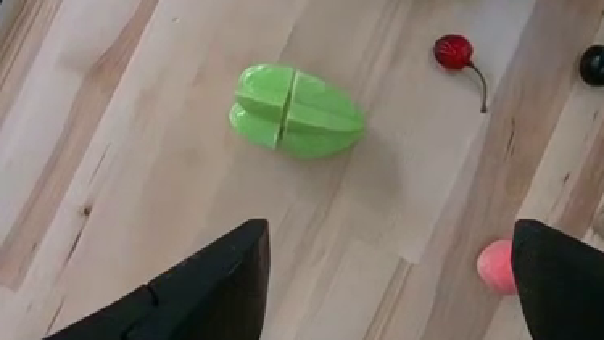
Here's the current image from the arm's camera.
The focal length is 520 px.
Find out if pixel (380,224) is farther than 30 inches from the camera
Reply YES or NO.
NO
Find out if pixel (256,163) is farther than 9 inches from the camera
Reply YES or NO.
YES
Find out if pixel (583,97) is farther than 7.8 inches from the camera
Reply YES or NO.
YES
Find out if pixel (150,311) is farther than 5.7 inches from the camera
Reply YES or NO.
NO
